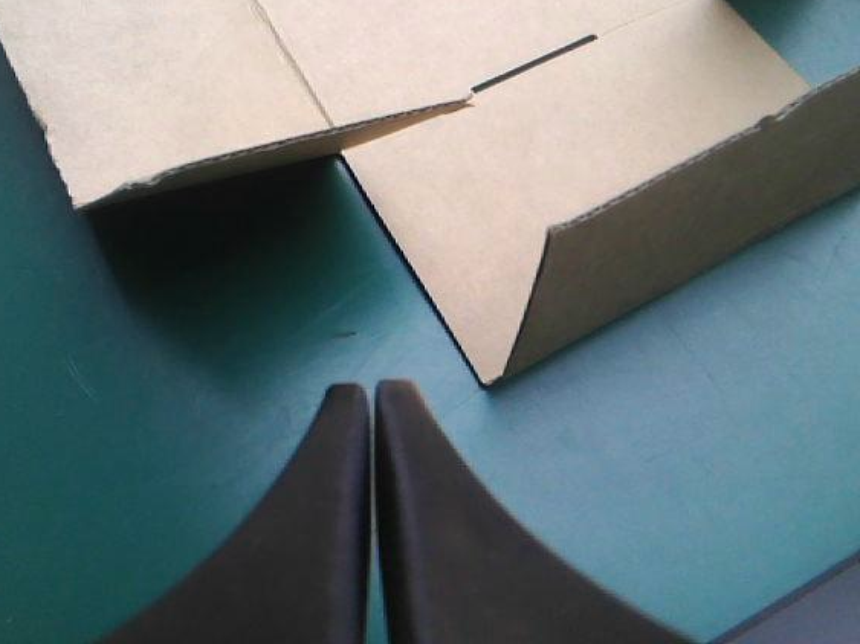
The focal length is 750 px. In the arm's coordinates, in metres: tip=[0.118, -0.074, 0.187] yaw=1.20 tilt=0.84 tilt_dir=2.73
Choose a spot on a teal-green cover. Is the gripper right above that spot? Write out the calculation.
Teal-green cover: pixel (67, 492)
Spot straight below the gripper: (357, 531)
Gap right in the image ≈ -0.088 m
Gap up in the image ≈ 0.014 m
Image right, in the arm's axes = (cos(yaw), sin(yaw)) = (cos(1.20), sin(1.20)) = (0.362, 0.932)
Image up, in the arm's axes = (-sin(yaw), cos(yaw)) = (-0.932, 0.362)
Move = gap right · image right + gap up · image up = -0.088 · (0.362, 0.932) + 0.014 · (-0.932, 0.362) = (-0.045, -0.077) m
New position = tip + move = (0.118, -0.074) + (-0.045, -0.077) = (0.073, -0.151) m
Distance to move = √((-0.045)² + (-0.077)²) = 0.089 m
Lined up (within 0.02 m)? 0.089 ≥ 0.02, so no
